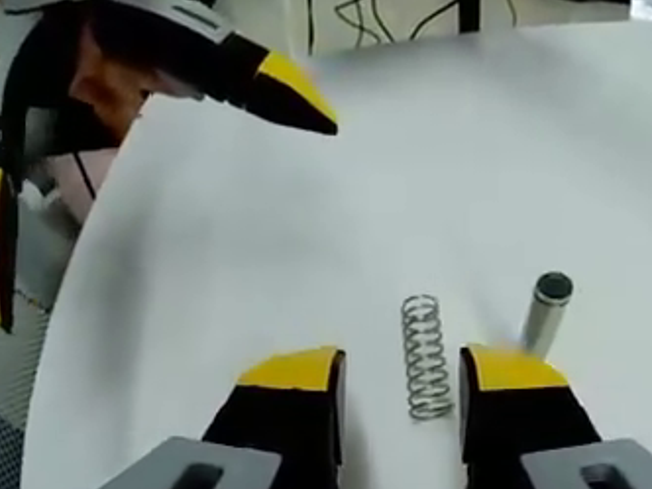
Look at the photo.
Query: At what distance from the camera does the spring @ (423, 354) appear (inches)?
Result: The depth is 6.3 in.
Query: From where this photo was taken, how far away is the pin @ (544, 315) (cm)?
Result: Maybe 11.0 cm.
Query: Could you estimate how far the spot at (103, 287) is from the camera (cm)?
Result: Maybe 22.1 cm.
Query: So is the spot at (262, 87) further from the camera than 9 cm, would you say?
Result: Yes
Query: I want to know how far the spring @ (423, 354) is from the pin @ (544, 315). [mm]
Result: The distance is about 61 mm.
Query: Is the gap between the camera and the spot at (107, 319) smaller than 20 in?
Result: Yes
